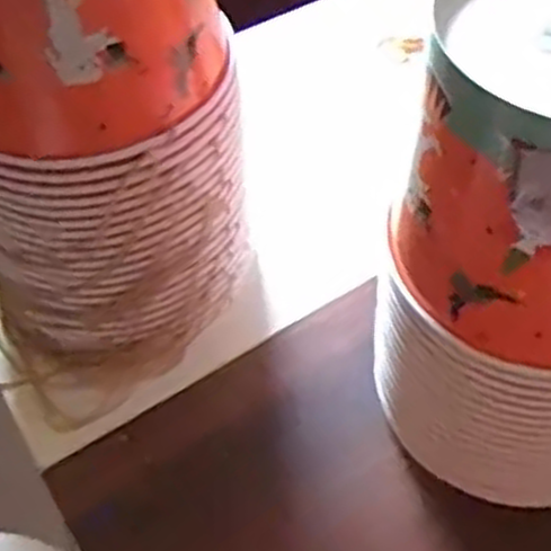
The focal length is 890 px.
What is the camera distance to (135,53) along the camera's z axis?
41.2 centimetres

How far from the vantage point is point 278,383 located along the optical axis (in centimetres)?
55.5

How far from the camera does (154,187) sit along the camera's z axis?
0.465m

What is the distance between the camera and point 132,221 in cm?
47.6

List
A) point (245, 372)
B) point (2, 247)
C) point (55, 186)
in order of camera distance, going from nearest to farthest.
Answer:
point (55, 186) < point (2, 247) < point (245, 372)

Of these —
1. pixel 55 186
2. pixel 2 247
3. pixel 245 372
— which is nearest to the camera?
pixel 55 186

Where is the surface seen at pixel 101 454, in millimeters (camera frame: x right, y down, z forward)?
(-96, 98, 533)

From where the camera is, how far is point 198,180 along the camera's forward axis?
0.486 meters

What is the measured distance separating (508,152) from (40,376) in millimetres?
337

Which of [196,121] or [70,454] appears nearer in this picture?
[196,121]

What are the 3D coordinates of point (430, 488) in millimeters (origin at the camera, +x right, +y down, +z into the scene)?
(86, 115, 508)

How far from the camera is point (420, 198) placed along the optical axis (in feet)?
1.278

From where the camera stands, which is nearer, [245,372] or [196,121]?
[196,121]

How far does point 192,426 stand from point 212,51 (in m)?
0.220

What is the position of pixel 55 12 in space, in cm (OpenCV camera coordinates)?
(-9.3, -11.2, 37.8)

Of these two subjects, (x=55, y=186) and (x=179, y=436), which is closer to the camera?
(x=55, y=186)

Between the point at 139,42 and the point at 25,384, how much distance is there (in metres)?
0.238

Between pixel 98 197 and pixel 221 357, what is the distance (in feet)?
0.489

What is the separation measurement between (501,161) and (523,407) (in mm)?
193

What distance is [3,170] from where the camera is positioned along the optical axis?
1.496 ft

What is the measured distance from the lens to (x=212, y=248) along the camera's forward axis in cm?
53.1

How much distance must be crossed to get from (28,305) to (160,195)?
114 mm

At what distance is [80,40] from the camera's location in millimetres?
393
